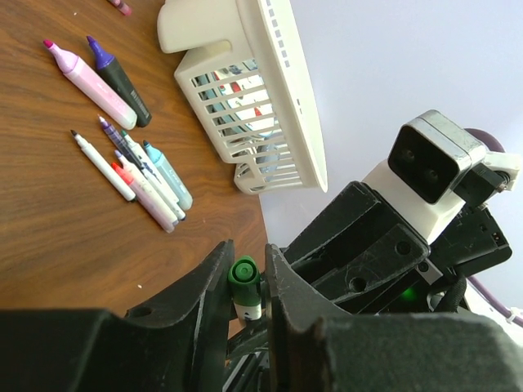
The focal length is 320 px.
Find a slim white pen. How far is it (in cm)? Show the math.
Pixel: (90, 151)
Edge pixels: (71, 130), (133, 199)
Size in the image = sqrt((133 - 71)^2 + (199 - 130)^2) = 93 px
Actual size: about 8.3 cm
Distance = focal length * actual size / size in the image = 320 * 8.3 / 93 = 28.6 cm
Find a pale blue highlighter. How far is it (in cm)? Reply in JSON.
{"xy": [155, 154], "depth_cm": 36.2}
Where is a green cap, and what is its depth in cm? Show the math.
Pixel: (243, 273)
Edge pixels: (228, 282), (259, 280)
Size in the image = sqrt((259 - 228)^2 + (282 - 280)^2) = 31 px
Actual size: about 1.3 cm
Distance = focal length * actual size / size in the image = 320 * 1.3 / 31 = 13.4 cm
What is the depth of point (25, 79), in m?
0.24
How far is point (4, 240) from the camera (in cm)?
20.6
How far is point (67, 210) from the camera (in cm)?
25.4
